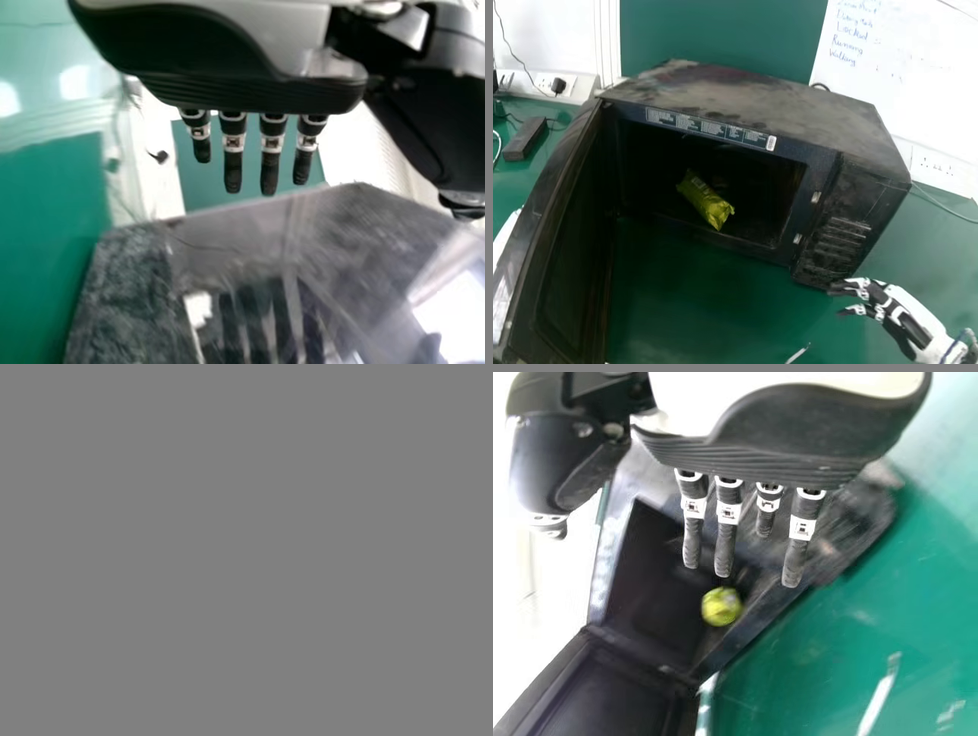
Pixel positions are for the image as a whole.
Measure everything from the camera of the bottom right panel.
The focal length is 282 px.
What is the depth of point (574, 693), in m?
0.337
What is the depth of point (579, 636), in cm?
42.0
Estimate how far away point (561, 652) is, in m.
0.374
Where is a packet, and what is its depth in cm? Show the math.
Position in the image: (722, 606)
Edges: (713, 589), (727, 625)
Size in pixels = sqrt((727 - 713)^2 + (625 - 589)^2) = 39 px
True size ≈ 5.8 cm
Depth = focal length * true size / size in pixels = 282 * 5.8 / 39 = 41.9 cm
